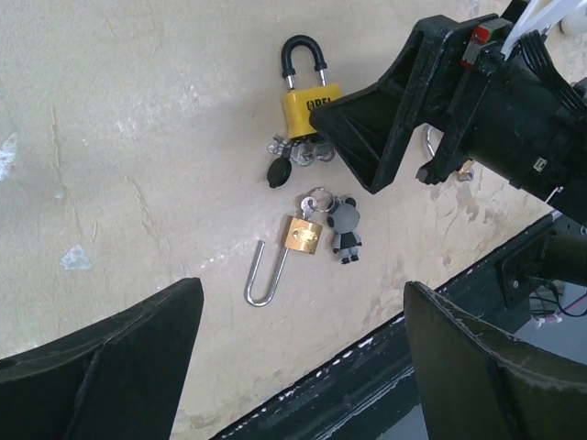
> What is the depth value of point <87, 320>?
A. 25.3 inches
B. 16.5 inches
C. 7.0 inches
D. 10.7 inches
D
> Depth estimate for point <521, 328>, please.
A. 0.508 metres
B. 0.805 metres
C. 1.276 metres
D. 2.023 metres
A
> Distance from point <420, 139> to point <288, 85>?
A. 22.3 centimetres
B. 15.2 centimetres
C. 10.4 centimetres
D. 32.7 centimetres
B
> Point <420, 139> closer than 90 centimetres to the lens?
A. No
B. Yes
B
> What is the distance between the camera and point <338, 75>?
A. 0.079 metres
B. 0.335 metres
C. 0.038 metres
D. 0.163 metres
B
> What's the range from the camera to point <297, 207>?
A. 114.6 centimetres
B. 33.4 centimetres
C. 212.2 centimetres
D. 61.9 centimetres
B
